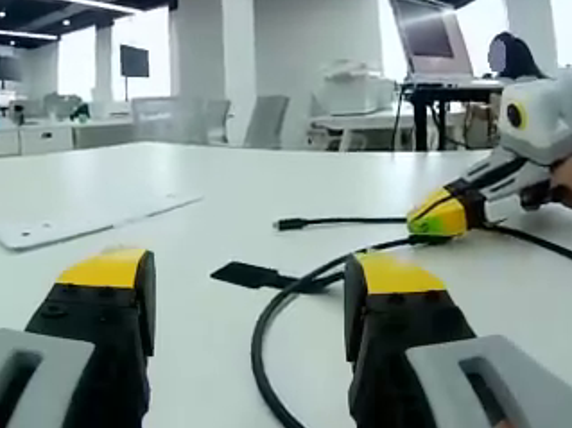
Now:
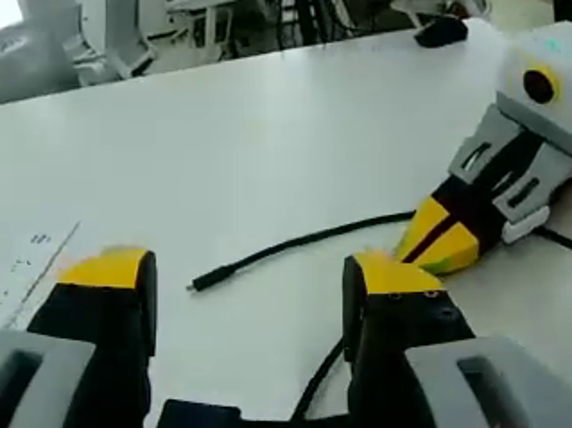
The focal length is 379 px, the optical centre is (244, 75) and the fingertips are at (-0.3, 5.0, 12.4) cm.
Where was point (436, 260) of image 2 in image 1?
[429, 220]
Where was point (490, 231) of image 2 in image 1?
[476, 211]
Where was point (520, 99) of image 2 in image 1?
[508, 129]
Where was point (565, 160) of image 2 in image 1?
[538, 169]
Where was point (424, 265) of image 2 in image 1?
[419, 229]
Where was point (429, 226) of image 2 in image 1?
[432, 201]
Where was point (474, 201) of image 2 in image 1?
[470, 192]
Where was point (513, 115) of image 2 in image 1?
[508, 145]
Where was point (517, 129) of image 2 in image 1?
[512, 156]
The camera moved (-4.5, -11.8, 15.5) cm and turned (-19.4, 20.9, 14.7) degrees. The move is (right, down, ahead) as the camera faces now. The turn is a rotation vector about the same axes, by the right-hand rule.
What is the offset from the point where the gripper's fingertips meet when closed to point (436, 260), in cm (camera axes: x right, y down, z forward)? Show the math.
Match in image 1: (429, 220)
Lens distortion: too large to triangulate
Estimated depth ≈ 17.2 cm
Right of the camera ≈ 10.6 cm
Down from the camera ≈ 10.3 cm
Offset = (right, down, depth) - fingertips = (10.6, 10.3, 17.2) - (-0.3, 5.0, 12.4) = (10.9, 5.3, 4.8) cm
Is that point where the fingertips would close? no
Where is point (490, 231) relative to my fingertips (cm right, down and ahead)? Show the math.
Match in image 1: (476, 211)
Lens distortion: too large to triangulate
Estimated depth ≈ 16.7 cm
Right of the camera ≈ 13.8 cm
Down from the camera ≈ 8.8 cm
Offset = (right, down, depth) - fingertips = (13.8, 8.8, 16.7) - (-0.3, 5.0, 12.4) = (14.1, 3.8, 4.3) cm
Is that point where the fingertips would close? no
